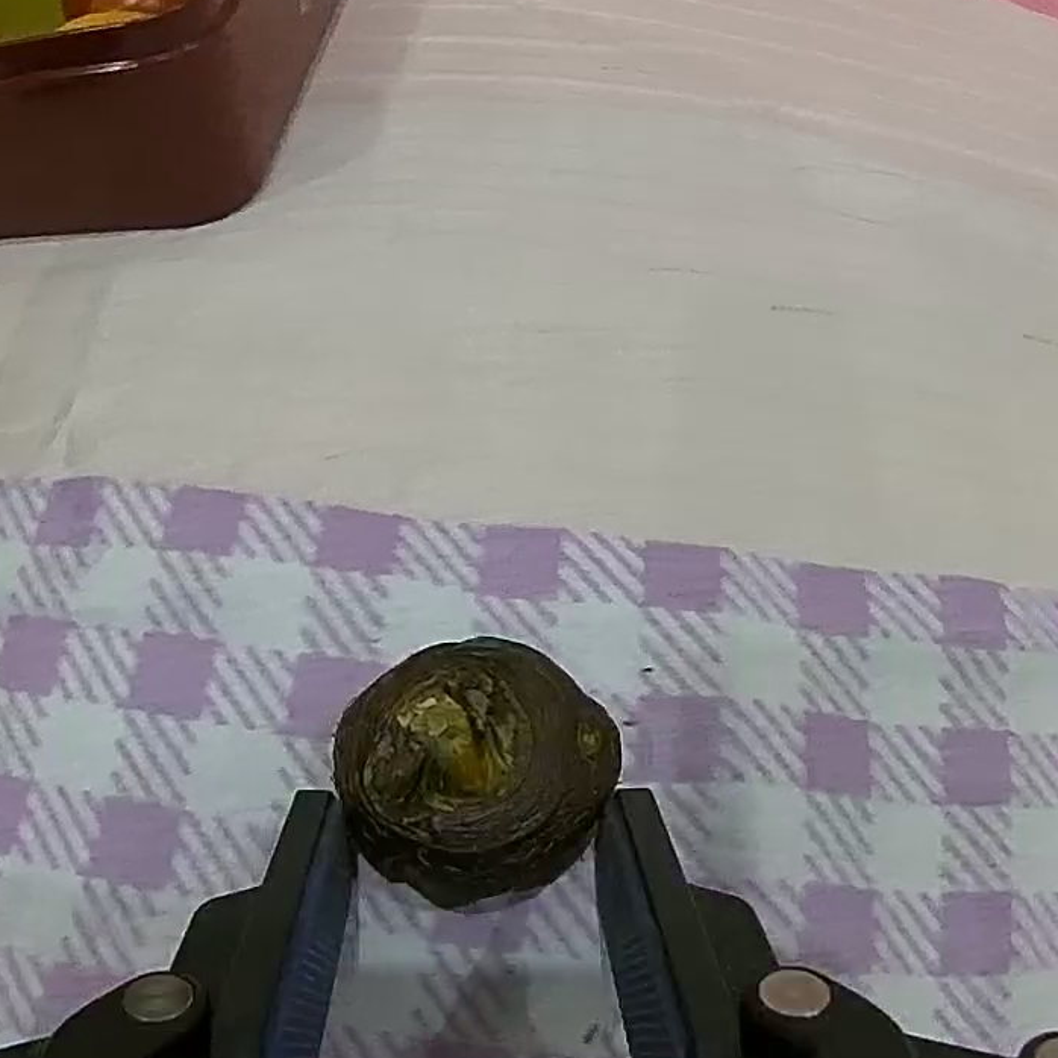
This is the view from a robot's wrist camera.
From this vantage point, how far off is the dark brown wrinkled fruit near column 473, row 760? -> It's 11.2 centimeters away.
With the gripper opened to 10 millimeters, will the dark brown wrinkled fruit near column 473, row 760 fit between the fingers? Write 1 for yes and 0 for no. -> 0
